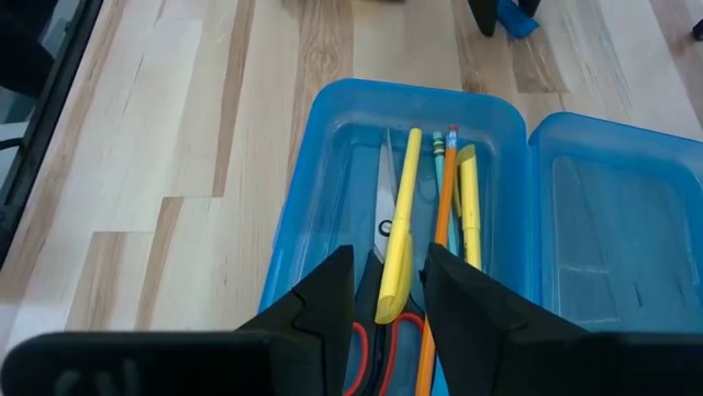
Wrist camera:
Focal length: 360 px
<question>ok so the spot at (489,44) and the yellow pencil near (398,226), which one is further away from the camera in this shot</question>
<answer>The spot at (489,44) is the farther one.</answer>
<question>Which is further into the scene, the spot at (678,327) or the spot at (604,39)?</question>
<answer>The spot at (604,39) is the more distant one.</answer>
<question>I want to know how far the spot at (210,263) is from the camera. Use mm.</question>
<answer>It's 234 millimetres away.</answer>
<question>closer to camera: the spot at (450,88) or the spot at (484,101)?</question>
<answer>the spot at (484,101)</answer>
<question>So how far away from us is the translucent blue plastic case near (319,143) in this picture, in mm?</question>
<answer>250 millimetres from the camera.</answer>
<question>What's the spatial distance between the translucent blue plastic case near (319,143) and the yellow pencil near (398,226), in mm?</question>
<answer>Roughly 81 millimetres in a straight line.</answer>
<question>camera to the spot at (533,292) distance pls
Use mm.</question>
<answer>The spot at (533,292) sits about 191 millimetres away.</answer>
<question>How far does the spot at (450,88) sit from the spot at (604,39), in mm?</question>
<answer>Close to 146 millimetres.</answer>
